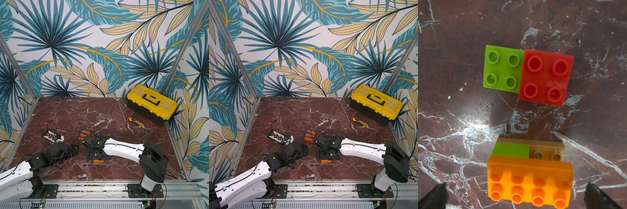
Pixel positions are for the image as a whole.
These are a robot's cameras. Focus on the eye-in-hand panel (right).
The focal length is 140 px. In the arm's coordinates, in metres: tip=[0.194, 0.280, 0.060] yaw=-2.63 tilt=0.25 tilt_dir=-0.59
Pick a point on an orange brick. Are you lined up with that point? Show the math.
Orange brick: pixel (530, 183)
Spot straight below the gripper: (516, 182)
Error right in the image ≈ 0.010 m
Error up in the image ≈ -0.001 m
Image right, in the arm's axes = (cos(yaw), sin(yaw)) = (cos(-2.63), sin(-2.63)) = (-0.872, -0.490)
Image up, in the arm's axes = (-sin(yaw), cos(yaw)) = (0.490, -0.872)
Move = error right * image right + error up * image up = 0.010 * (-0.872, -0.490) + (-0.001) * (0.490, -0.872) = (-0.009, -0.004) m
New position = tip + move = (0.194, 0.280) + (-0.009, -0.004) = (0.185, 0.276) m
Length of the move = sqrt((-0.009)^2 + (-0.004)^2) = 0.010 m
Lined up (within 0.02 m)? 0.010 < 0.02, so yes
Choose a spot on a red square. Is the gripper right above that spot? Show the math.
Red square: pixel (545, 77)
Spot straight below the gripper: (516, 182)
Error right in the image ≈ 0.018 m
Error up in the image ≈ 0.069 m
Image right, in the arm's axes = (cos(yaw), sin(yaw)) = (cos(-2.63), sin(-2.63)) = (-0.872, -0.490)
Image up, in the arm's axes = (-sin(yaw), cos(yaw)) = (0.490, -0.872)
Move = error right * image right + error up * image up = 0.018 * (-0.872, -0.490) + 0.069 * (0.490, -0.872) = (0.018, -0.069) m
New position = tip + move = (0.194, 0.280) + (0.018, -0.069) = (0.212, 0.211) m
Length of the move = sqrt(0.018^2 + (-0.069)^2) = 0.071 m
Lined up (within 0.02 m)? 0.071 >= 0.02, so no
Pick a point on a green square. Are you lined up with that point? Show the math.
Green square: pixel (503, 69)
Spot straight below the gripper: (516, 182)
Error right in the image ≈ -0.014 m
Error up in the image ≈ 0.073 m
Image right, in the arm's axes = (cos(yaw), sin(yaw)) = (cos(-2.63), sin(-2.63)) = (-0.872, -0.490)
Image up, in the arm's axes = (-sin(yaw), cos(yaw)) = (0.490, -0.872)
Move = error right * image right + error up * image up = -0.014 * (-0.872, -0.490) + 0.073 * (0.490, -0.872) = (0.048, -0.057) m
New position = tip + move = (0.194, 0.280) + (0.048, -0.057) = (0.242, 0.223) m
Length of the move = sqrt(0.048^2 + (-0.057)^2) = 0.075 m
Lined up (within 0.02 m)? 0.075 >= 0.02, so no
